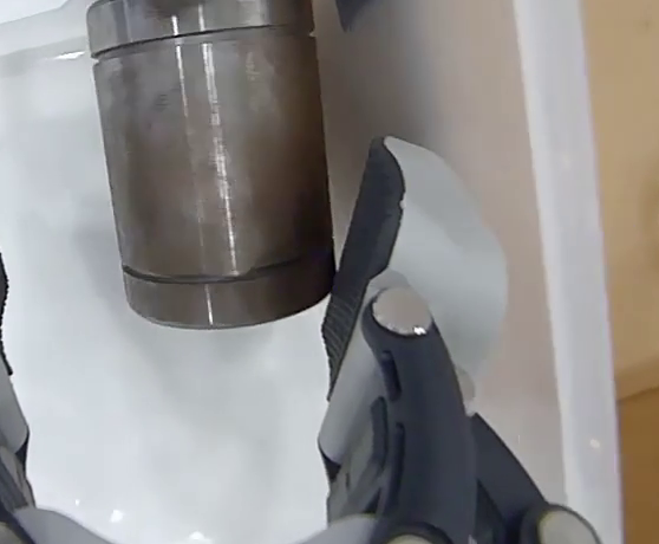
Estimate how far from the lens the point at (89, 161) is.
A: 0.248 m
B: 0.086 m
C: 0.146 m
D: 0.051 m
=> C
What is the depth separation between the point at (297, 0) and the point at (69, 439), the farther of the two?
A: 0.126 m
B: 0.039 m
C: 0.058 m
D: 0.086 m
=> C
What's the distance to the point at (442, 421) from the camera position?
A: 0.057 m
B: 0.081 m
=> B
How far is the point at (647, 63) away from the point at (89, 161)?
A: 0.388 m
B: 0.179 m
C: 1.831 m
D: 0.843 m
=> B
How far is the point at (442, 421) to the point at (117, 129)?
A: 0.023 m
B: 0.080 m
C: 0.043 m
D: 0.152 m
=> B
